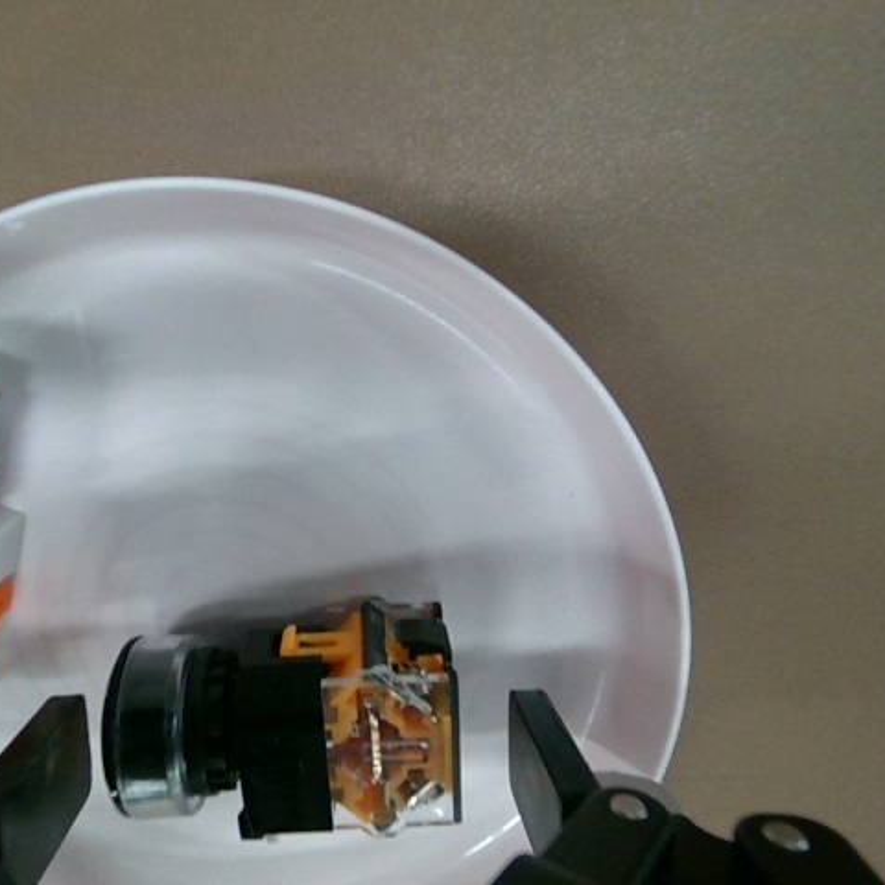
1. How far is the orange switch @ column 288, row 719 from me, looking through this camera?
Approx. 0.132 m
